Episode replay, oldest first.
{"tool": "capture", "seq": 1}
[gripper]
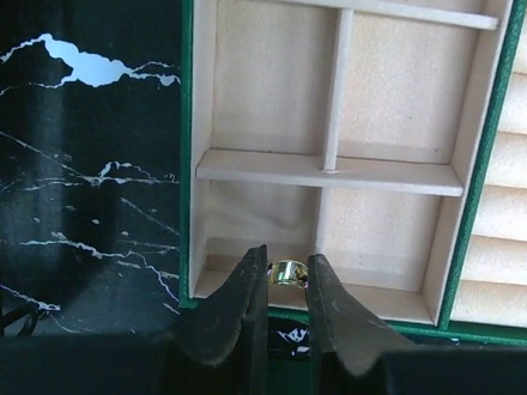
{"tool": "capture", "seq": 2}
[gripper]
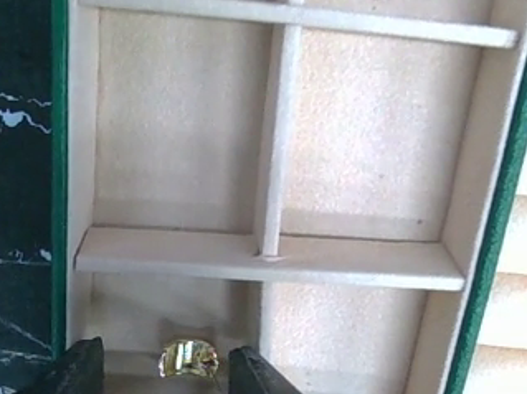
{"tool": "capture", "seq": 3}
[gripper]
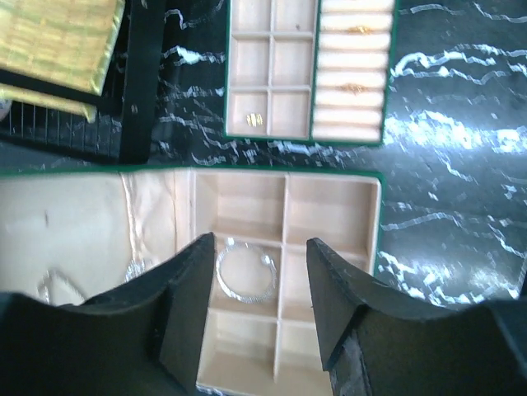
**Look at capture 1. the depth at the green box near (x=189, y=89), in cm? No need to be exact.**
Approx. 14 centimetres

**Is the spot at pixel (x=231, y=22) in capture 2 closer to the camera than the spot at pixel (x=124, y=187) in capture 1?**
Yes

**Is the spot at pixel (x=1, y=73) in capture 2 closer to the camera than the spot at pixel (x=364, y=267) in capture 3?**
Yes

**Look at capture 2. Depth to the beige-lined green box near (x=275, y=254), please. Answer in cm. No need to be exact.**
Approx. 14 centimetres

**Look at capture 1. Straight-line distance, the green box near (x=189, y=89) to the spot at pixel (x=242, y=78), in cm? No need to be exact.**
Approx. 2 centimetres

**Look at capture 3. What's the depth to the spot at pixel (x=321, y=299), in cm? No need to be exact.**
Approx. 11 centimetres

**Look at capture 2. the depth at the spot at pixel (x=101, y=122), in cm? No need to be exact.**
Approx. 14 centimetres

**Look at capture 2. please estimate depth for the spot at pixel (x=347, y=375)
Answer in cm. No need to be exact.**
Approx. 16 centimetres

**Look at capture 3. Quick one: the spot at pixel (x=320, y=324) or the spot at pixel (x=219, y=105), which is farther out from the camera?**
The spot at pixel (x=219, y=105)

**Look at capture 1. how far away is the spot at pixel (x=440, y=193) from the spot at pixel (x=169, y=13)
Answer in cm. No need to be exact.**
Approx. 10 centimetres

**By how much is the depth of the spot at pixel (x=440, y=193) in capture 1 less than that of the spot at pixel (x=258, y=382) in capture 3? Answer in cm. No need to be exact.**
20 centimetres

